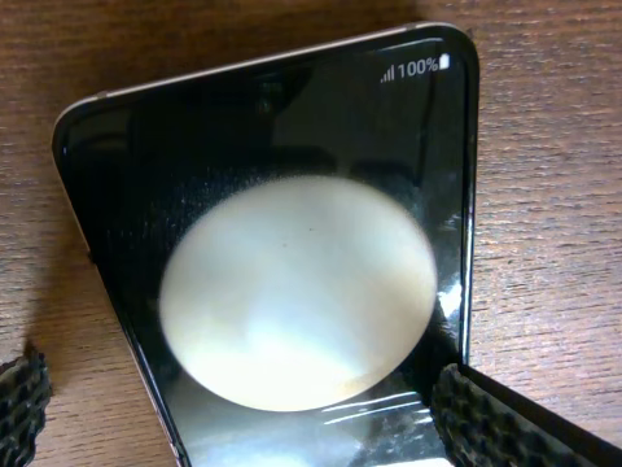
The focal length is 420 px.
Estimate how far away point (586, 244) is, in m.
0.093
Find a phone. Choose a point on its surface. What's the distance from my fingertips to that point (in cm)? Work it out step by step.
Where the fingertips would meet: at (245, 383), depth: about 9.5 cm
Phone: at (354, 108), depth: about 7.0 cm
Ahead = object depth - fingertip depth = 7.0 - 9.5 = -2.5 cm
Right of the fingertips: about 1.8 cm
Down from the fingertips: about -5.5 cm
Straight-line distance = sqrt(ahead^2 + right^2 + down^2) = sqrt((-2.5)^2 + 1.8^2 + (-5.5)^2) = 6.3 cm
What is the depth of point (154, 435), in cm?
10.7
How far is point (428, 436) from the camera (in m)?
0.104
